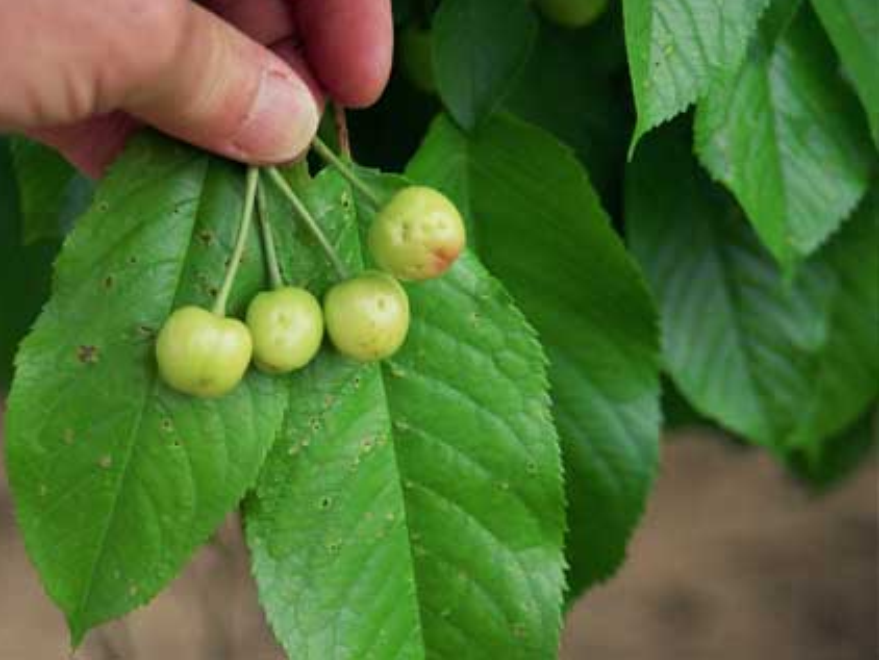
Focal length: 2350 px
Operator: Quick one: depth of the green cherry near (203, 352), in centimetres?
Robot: 45.2 cm
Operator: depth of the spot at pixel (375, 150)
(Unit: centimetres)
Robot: 58.2 cm
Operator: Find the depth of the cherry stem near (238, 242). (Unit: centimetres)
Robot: 46.7 cm
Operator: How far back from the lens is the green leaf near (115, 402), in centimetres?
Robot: 46.9 cm
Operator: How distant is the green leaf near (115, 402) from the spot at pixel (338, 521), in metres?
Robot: 0.053 m
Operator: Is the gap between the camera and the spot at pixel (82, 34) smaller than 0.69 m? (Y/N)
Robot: Y
